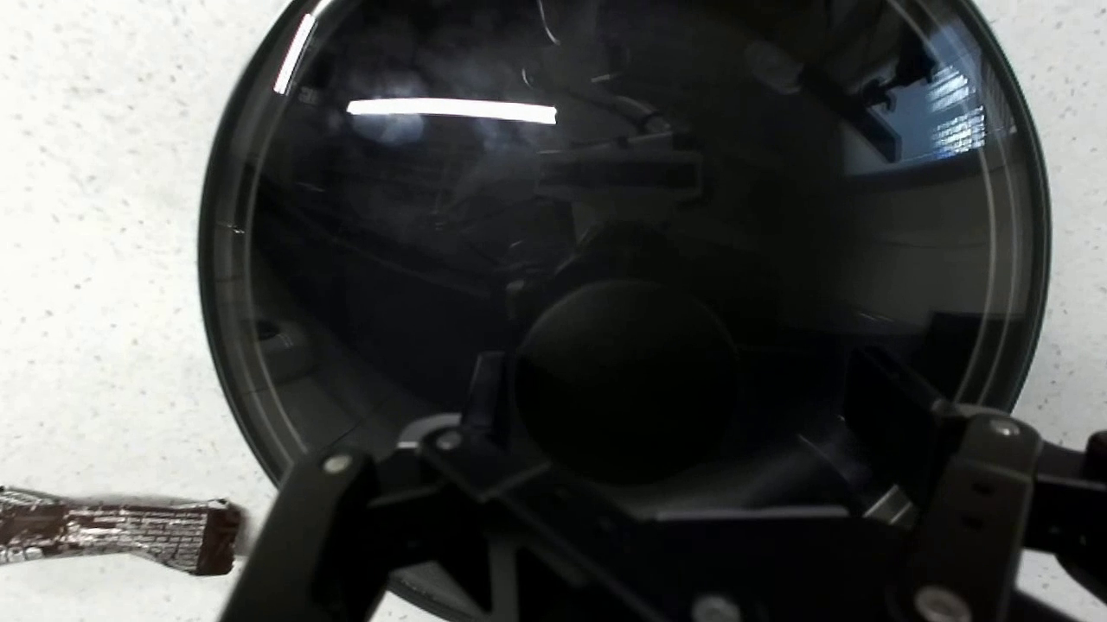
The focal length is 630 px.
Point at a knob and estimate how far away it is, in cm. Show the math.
Location: (626, 381)
Edge pixels: (627, 280), (627, 483)
Apparent span = 483 - 280 = 203 px
True span: about 4.9 cm
Depth = focal length * true span / apparent span = 630 * 4.9 / 203 = 15.2 cm
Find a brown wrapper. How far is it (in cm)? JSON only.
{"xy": [121, 529], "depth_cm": 28.8}
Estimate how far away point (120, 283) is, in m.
0.281
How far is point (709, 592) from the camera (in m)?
0.072
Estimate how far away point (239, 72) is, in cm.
25.3
